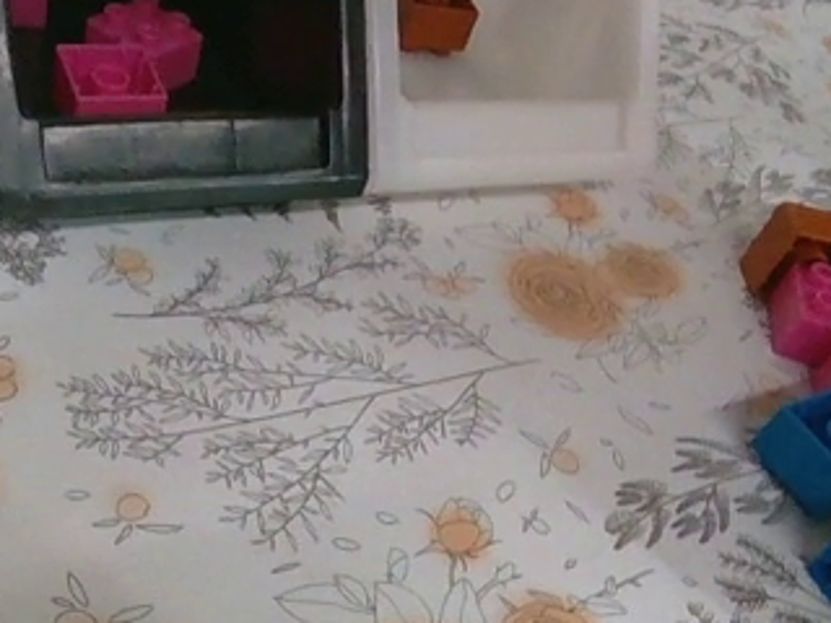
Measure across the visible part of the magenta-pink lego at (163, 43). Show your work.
Physical span ~ 4.0 cm
Opposite edges: (104, 8), (198, 64)
Apparent span = sqrt((198 - 104)**2 + (64 - 8)**2) = 109 px
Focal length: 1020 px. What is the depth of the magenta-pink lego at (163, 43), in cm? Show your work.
Distance = focal length * physical span / apparent span = 1020 * 4.0 / 109 = 37.4 cm
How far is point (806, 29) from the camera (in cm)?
56.3
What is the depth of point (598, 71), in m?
0.38
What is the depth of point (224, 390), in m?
0.30
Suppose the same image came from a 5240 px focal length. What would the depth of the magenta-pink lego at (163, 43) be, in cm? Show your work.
Distance = focal length * physical span / apparent span = 5240 * 4.0 / 109 = 192.3 cm
